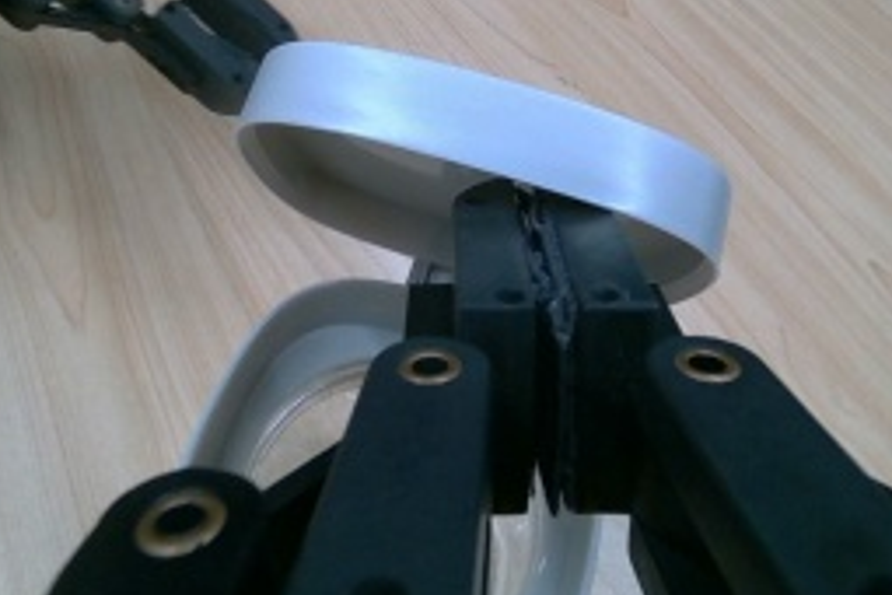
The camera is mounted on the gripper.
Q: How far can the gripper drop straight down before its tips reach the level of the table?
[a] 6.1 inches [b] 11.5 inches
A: [a]
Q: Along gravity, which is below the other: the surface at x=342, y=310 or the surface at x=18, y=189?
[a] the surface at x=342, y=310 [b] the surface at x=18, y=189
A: [b]
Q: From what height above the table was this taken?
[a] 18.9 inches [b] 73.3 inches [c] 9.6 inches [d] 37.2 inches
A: [c]
